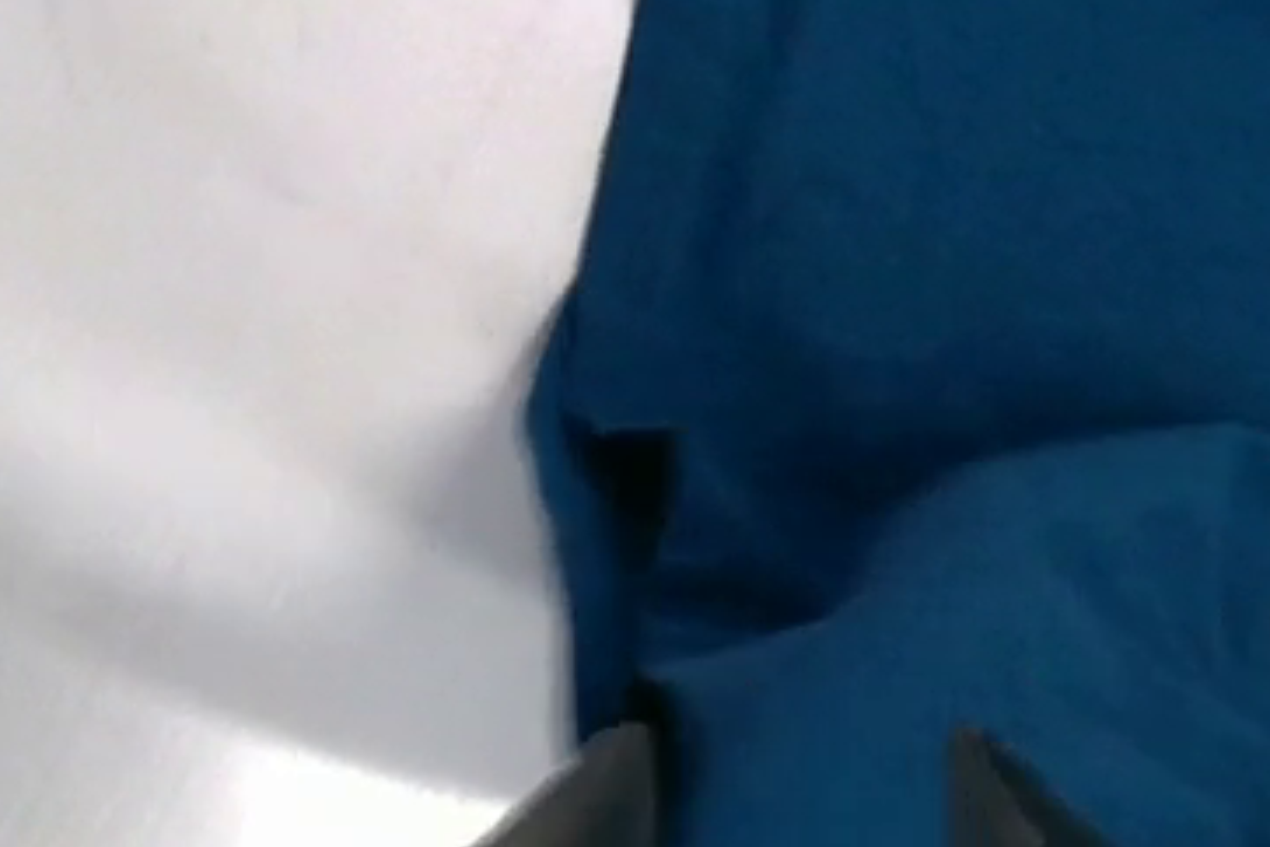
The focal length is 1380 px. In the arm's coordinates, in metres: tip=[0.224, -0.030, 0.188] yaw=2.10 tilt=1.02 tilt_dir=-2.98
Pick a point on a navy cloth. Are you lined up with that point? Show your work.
Navy cloth: pixel (1093, 355)
Going straight down, the gripper lands at: (399, 696)
Gap right in the image ≈ 0.204 m
Gap up in the image ≈ 0.097 m
Image right, in the arm's axes = (cos(yaw), sin(yaw)) = (cos(2.10), sin(2.10)) = (-0.505, 0.863)
Image up, in the arm's axes = (-sin(yaw), cos(yaw)) = (-0.863, -0.505)
Move = gap right × image right + gap up × image up = 0.204 × (-0.505, 0.863) + 0.097 × (-0.863, -0.505) = (-0.187, 0.127) m
New position = tip + move = (0.224, -0.030) + (-0.187, 0.127) = (0.037, 0.097) m
Distance to move = √((-0.187)² + 0.127²) = 0.226 m
Lined up (within 0.02 m)? 0.226 ≥ 0.02, so no
